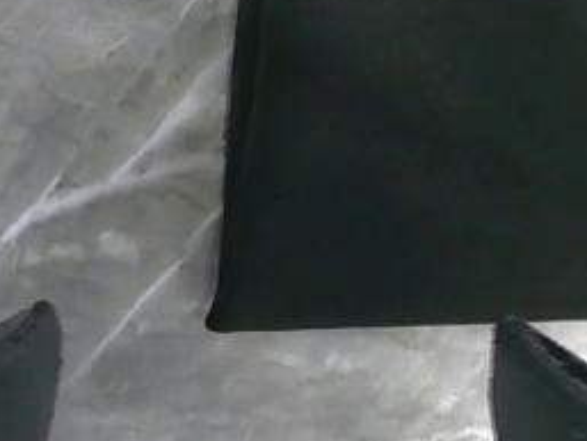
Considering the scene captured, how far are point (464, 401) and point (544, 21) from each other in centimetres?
9.6

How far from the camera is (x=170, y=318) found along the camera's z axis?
183mm

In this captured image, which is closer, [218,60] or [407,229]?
[218,60]

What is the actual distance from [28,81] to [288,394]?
0.090 metres

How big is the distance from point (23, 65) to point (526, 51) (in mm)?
99

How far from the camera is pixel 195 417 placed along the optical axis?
0.193m

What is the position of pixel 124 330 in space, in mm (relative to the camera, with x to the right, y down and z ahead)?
(-34, 22, 180)

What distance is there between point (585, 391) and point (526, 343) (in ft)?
0.074

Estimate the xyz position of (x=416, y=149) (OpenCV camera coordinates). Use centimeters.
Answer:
(2.6, -1.5, 18.5)

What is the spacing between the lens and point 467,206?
7.65 inches

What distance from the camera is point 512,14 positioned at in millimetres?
179

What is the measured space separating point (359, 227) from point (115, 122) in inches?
2.22

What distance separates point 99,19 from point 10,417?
0.071m

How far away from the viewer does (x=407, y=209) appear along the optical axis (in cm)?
19.1

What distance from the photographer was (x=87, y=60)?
159mm

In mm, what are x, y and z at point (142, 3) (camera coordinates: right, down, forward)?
(-27, -39, 160)

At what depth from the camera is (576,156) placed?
0.649 ft

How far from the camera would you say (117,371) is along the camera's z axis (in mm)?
183

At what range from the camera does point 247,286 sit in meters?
0.186
